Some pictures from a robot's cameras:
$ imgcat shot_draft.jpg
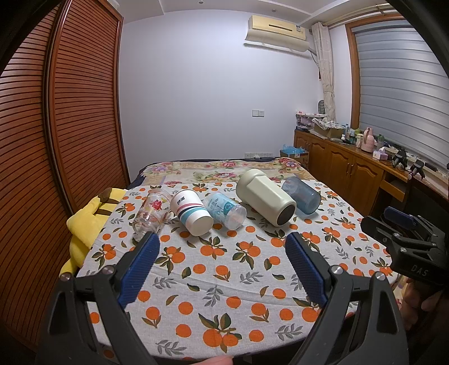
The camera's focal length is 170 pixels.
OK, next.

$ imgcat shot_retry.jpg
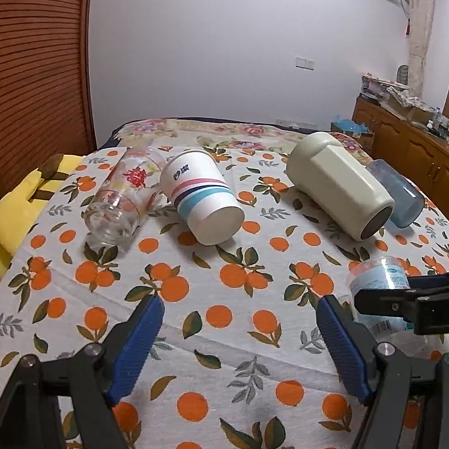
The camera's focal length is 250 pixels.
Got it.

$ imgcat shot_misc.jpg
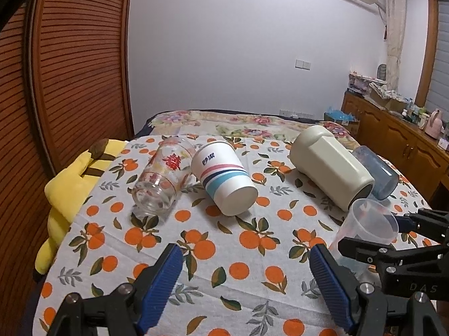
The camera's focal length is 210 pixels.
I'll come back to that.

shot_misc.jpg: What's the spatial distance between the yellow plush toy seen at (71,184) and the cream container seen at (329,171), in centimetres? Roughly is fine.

Approximately 54cm.

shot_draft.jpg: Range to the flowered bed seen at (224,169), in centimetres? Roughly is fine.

Around 142cm.

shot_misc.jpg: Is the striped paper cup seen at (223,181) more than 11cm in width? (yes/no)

no

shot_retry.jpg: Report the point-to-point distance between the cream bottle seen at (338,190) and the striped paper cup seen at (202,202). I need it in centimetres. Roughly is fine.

About 15cm apart.

